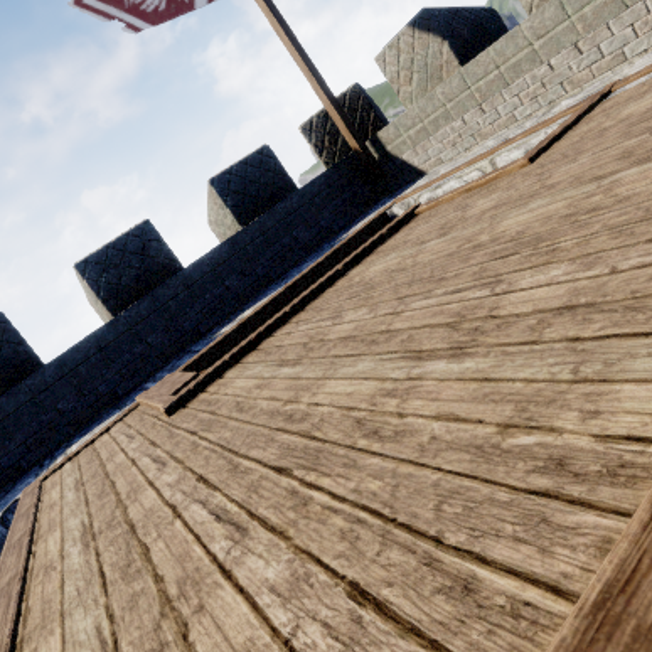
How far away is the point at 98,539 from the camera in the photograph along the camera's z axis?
8.94ft

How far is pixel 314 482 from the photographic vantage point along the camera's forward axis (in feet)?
6.11

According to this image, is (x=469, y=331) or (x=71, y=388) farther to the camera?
(x=71, y=388)

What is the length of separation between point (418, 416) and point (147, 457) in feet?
7.99

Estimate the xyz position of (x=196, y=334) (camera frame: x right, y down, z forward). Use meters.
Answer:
(-2.01, 0.11, 8.14)

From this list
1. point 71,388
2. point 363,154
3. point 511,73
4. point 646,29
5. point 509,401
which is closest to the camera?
point 509,401

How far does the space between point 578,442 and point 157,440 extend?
3.23 metres

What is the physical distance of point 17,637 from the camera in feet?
7.43

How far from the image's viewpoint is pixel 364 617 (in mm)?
1189

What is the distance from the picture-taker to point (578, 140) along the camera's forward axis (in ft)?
13.1

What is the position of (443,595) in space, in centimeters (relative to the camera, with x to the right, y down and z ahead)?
(23, 53, 111)

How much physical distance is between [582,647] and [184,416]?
3508 mm

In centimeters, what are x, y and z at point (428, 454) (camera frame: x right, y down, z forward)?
(28, 36, 159)

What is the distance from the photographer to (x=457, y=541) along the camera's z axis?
4.00 feet

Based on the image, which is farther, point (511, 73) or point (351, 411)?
point (511, 73)

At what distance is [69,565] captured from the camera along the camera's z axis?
2.65 m

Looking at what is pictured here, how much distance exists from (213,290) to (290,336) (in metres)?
4.41

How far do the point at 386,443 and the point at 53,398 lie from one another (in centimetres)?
669

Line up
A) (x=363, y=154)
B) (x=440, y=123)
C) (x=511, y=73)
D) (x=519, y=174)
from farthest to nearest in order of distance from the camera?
(x=363, y=154) > (x=440, y=123) > (x=511, y=73) > (x=519, y=174)

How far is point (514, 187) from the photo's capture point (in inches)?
155

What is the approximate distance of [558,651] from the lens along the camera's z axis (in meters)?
0.85

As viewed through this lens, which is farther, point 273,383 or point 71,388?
point 71,388

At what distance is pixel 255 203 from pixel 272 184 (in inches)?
19.1
